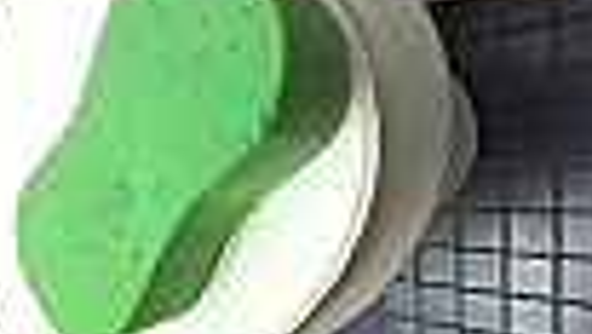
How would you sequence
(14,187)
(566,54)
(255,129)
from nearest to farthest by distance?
(255,129), (14,187), (566,54)

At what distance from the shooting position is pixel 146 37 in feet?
0.783

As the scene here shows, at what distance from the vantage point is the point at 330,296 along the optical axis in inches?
11.75

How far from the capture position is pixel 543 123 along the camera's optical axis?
627 millimetres

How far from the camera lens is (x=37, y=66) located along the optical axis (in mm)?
407

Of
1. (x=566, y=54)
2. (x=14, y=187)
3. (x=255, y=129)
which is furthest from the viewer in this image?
(x=566, y=54)

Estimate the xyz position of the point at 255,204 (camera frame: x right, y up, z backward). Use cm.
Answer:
(-2.2, -2.1, -27.4)

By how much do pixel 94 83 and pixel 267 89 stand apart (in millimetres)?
113

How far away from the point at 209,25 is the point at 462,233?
1.767 ft

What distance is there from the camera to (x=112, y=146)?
25.5 cm

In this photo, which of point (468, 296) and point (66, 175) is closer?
point (66, 175)

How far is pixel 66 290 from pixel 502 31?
575 mm

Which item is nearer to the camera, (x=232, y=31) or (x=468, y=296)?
(x=232, y=31)

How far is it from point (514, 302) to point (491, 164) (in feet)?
0.552

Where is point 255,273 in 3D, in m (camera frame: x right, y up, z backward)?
(-0.023, -0.060, -0.279)

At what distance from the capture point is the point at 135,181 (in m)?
0.246

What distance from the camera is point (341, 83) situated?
242 mm

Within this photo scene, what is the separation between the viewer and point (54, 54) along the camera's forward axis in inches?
15.46

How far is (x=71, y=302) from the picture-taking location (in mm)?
269

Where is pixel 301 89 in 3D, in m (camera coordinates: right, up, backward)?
(0.002, 0.032, -0.215)

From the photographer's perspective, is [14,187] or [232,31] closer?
[232,31]

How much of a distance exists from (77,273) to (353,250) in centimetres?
15.4

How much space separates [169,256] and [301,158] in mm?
82
